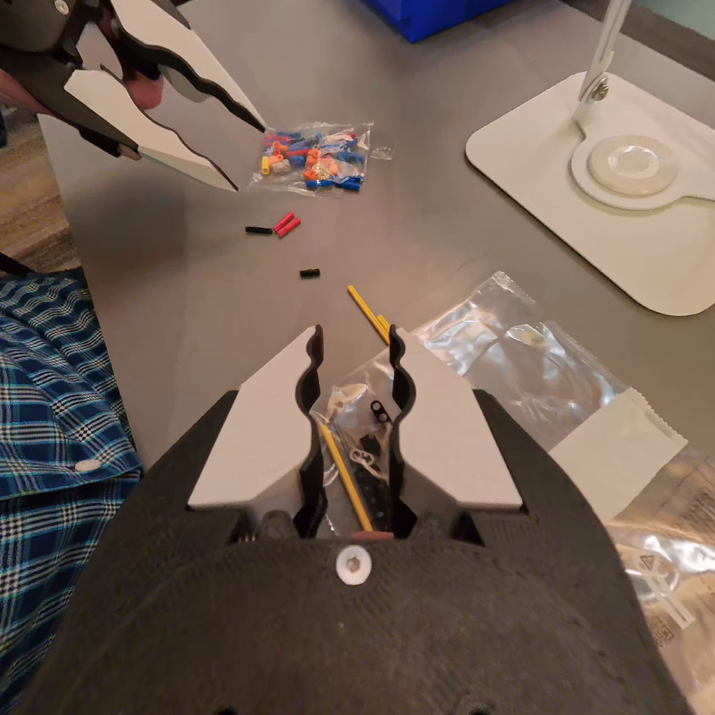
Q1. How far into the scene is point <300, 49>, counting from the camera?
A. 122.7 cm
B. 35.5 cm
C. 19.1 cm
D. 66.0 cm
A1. B

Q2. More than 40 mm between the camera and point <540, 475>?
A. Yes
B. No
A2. A

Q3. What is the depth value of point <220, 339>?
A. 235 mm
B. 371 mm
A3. A

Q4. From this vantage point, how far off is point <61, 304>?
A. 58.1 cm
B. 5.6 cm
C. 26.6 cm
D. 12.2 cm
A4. C

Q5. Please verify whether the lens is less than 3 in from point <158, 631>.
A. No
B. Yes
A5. B

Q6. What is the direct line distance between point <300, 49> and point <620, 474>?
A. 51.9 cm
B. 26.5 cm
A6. A

